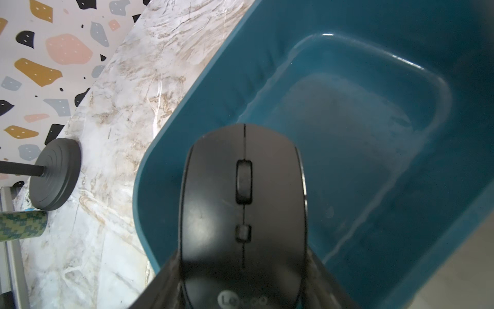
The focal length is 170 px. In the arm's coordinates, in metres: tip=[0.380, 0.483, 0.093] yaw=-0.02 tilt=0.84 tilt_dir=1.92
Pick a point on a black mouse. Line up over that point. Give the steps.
Black mouse: pixel (242, 230)
Going straight down, the gripper lands at: (244, 252)
Offset right in the image ~ 0.014 m
Offset up in the image ~ 0.014 m
Image right, in the arm's axes = (cos(yaw), sin(yaw)) = (cos(-0.02), sin(-0.02)) = (1.000, -0.020)
Image up, in the arm's axes = (-sin(yaw), cos(yaw)) = (0.020, 1.000)
Move = offset right * image right + offset up * image up = 0.014 * (1.000, -0.020) + 0.014 * (0.020, 1.000) = (0.014, 0.014) m
Goal = tip + move = (0.380, 0.483) + (0.014, 0.014) = (0.394, 0.497) m
Length of the move = sqrt(0.014**2 + 0.014**2) = 0.01980 m
Lined up already (within 0.02 m)? 0.01980 < 0.02, so yes
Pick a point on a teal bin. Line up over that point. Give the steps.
Teal bin: pixel (368, 78)
Going straight down, the gripper lands at: (244, 252)
Offset right in the image ~ 0.092 m
Offset up in the image ~ 0.123 m
Image right, in the arm's axes = (cos(yaw), sin(yaw)) = (cos(-0.02), sin(-0.02)) = (1.000, -0.020)
Image up, in the arm's axes = (-sin(yaw), cos(yaw)) = (0.020, 1.000)
Move = offset right * image right + offset up * image up = 0.092 * (1.000, -0.020) + 0.123 * (0.020, 1.000) = (0.094, 0.121) m
Goal = tip + move = (0.380, 0.483) + (0.094, 0.121) = (0.474, 0.604) m
Length of the move = sqrt(0.094**2 + 0.121**2) = 0.153 m
Lined up already (within 0.02 m)? 0.153 >= 0.02, so no
